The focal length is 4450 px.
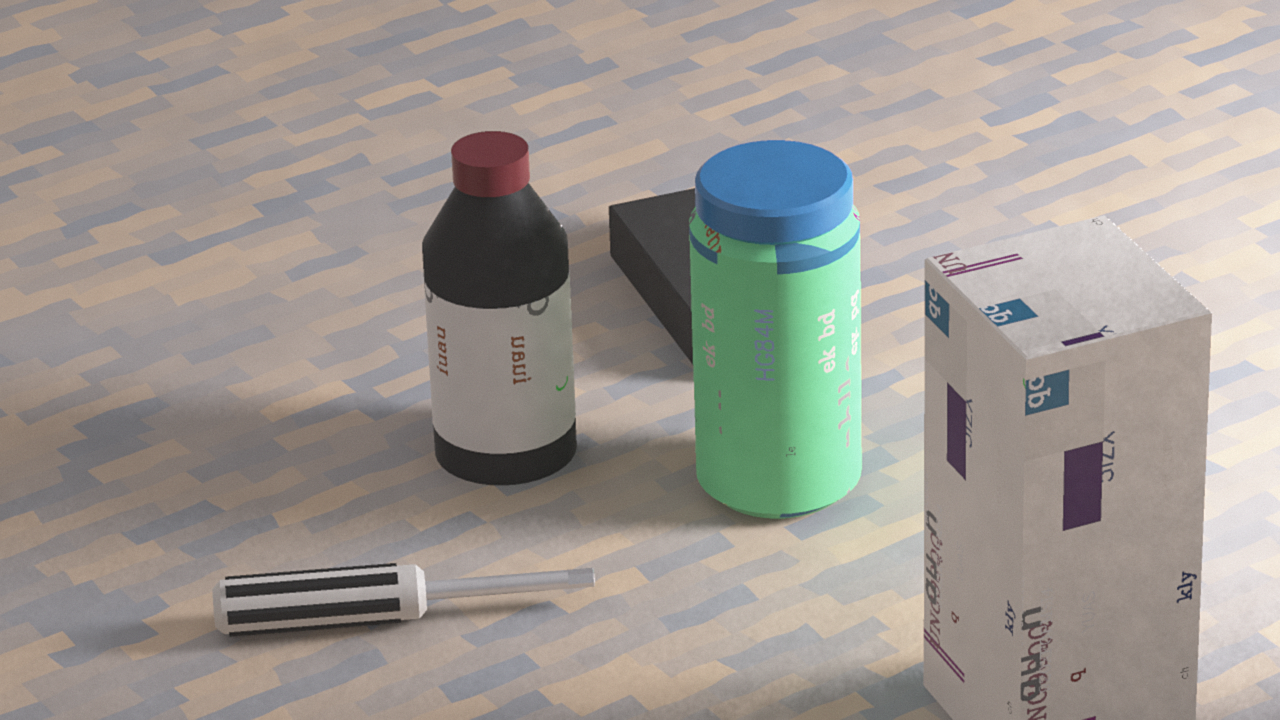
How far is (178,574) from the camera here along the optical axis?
1.71 meters

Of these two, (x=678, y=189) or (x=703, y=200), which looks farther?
(x=678, y=189)

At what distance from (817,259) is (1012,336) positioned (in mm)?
192

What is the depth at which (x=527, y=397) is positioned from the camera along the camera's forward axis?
174.3 centimetres

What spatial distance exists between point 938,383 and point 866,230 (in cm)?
38.2

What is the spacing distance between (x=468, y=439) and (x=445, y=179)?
256 mm

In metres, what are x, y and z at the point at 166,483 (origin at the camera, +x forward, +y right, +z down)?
(1.771, -0.188, 0.049)

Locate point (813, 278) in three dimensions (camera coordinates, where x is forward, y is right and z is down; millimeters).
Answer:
(1677, 65, -31)

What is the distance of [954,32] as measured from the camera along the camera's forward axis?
2094 mm

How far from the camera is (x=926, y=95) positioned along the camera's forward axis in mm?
2039

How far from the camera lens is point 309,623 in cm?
167.0

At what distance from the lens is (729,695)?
5.356 feet

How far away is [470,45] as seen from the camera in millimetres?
2098

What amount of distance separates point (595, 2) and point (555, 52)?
5.5cm

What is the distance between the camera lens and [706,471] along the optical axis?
1736 millimetres

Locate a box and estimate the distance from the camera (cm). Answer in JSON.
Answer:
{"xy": [1063, 479], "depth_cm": 151.2}

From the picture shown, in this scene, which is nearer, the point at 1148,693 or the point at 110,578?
the point at 1148,693

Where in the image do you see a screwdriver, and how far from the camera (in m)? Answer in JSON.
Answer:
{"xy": [358, 596], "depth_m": 1.667}

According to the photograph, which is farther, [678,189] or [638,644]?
[678,189]
